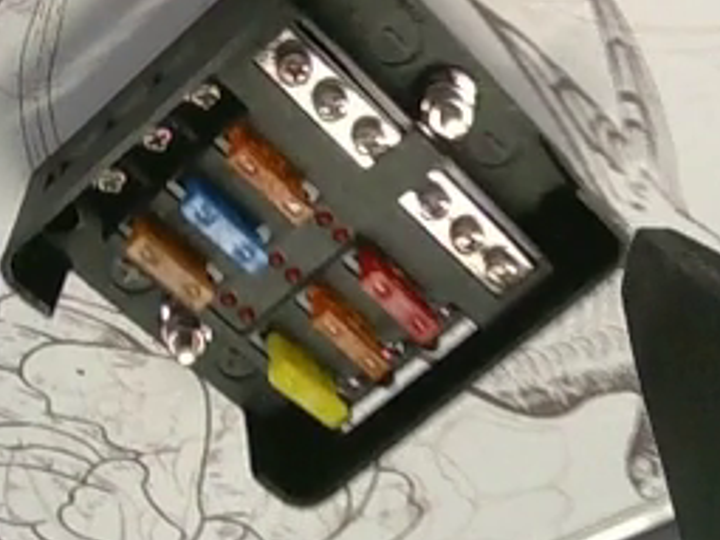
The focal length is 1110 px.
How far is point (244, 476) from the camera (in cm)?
26.3
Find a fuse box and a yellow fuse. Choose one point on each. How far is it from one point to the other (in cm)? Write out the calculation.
Fuse box: at (309, 202), depth ≈ 20.1 cm
Yellow fuse: at (297, 377), depth ≈ 21.1 cm
Offset in the image plane ≈ 3.4 cm
Depth offset = 21.1 - 20.1 = 1.0 cm
Straight-line distance = sqrt(offset in the image plane^2 + depth offset^2) = sqrt(3.4^2 + 1.0^2) = 3.5 cm
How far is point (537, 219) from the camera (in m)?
0.21
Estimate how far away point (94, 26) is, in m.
0.22
